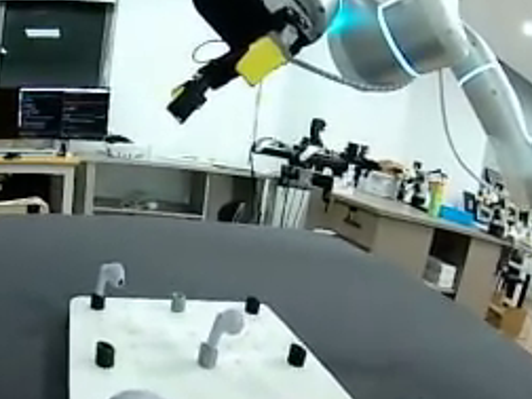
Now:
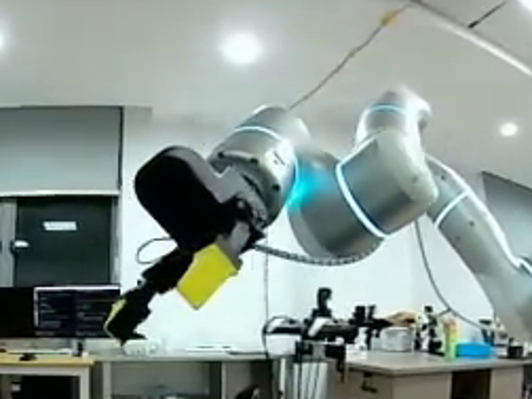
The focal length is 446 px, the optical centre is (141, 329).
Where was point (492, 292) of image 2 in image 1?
[503, 157]
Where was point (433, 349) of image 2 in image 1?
[416, 203]
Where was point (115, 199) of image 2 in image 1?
[110, 6]
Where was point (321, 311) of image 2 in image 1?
[314, 140]
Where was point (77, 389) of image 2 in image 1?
[60, 186]
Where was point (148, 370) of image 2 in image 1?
[132, 173]
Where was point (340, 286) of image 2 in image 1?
[335, 121]
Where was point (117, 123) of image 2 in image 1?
out of view
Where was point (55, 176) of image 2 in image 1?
out of view
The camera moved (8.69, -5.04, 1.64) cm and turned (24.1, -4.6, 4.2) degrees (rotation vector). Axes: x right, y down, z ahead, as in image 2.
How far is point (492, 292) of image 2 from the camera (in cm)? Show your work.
Same point in image 1: (503, 157)
Lens distortion: too large to triangulate
Estimated depth ≈ 56.8 cm
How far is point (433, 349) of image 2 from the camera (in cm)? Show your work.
Same point in image 1: (416, 203)
Lens distortion: too large to triangulate
Estimated depth ≈ 233.9 cm
